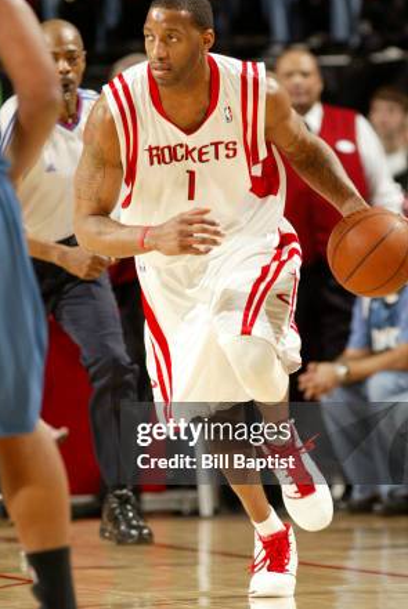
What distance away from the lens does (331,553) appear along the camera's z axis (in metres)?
12.7

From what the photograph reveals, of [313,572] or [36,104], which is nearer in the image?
[36,104]

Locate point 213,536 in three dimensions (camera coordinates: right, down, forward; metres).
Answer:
(0.05, 1.13, 14.50)

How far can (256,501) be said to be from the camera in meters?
9.92

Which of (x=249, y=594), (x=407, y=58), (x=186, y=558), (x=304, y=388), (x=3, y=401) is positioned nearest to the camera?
(x=3, y=401)

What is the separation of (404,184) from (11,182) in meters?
12.0

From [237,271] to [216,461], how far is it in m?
0.68

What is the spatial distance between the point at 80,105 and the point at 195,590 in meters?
3.85

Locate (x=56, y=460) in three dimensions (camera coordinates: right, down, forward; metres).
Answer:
(-0.32, 0.34, 6.47)

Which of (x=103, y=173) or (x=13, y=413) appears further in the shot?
(x=103, y=173)

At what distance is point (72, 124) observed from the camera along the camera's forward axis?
44.2 feet

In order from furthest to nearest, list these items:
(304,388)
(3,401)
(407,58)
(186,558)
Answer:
(407,58) → (304,388) → (186,558) → (3,401)

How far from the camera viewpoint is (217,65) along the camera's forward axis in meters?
10.2

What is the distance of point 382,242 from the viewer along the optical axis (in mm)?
10536

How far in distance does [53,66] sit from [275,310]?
367 cm

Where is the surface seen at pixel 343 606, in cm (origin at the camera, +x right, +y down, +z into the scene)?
(44, 95, 931)

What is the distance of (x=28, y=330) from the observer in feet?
20.6

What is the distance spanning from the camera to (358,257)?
1057 centimetres

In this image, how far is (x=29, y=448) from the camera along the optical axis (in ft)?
21.0

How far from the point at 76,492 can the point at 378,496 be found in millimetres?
1753

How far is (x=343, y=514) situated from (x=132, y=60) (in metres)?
2.91

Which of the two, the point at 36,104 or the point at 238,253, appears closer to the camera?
the point at 36,104

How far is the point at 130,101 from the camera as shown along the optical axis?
1006cm
